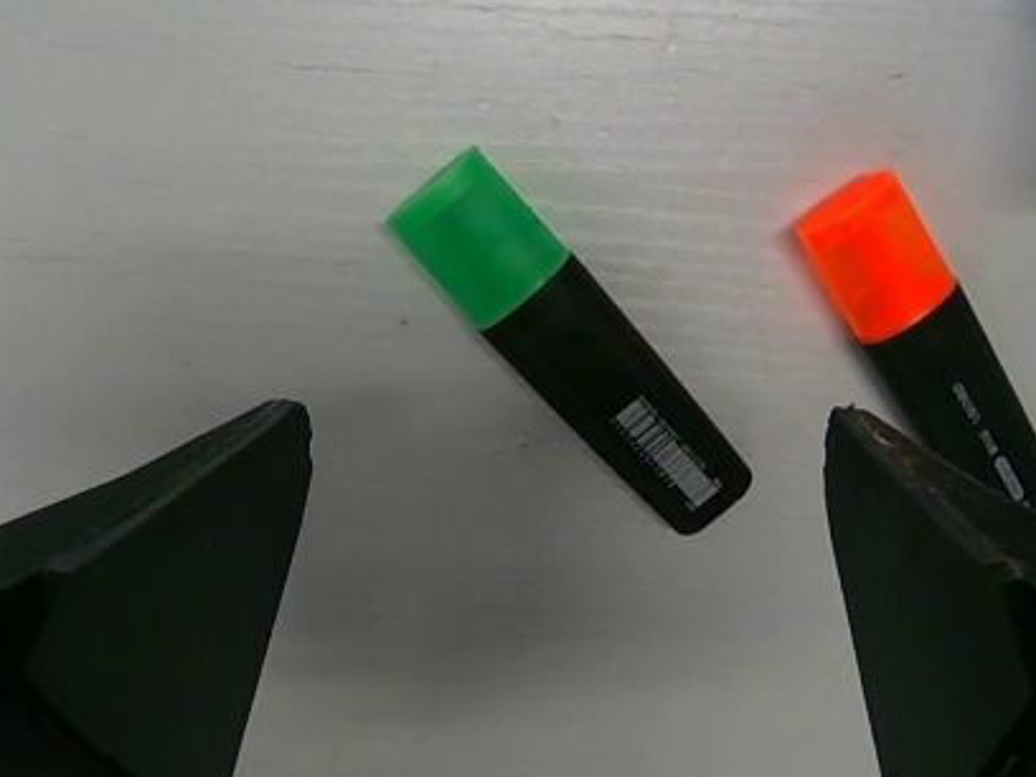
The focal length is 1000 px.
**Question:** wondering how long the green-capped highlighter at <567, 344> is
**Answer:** 10.4 cm.

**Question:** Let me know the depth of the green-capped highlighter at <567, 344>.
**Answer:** 22.2 cm.

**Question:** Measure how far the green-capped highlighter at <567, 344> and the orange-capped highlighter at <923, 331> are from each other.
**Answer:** 8.2 cm.

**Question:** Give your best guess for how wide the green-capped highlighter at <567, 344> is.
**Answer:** 2.7 cm.

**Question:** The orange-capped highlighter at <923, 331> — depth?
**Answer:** 23.0 cm.

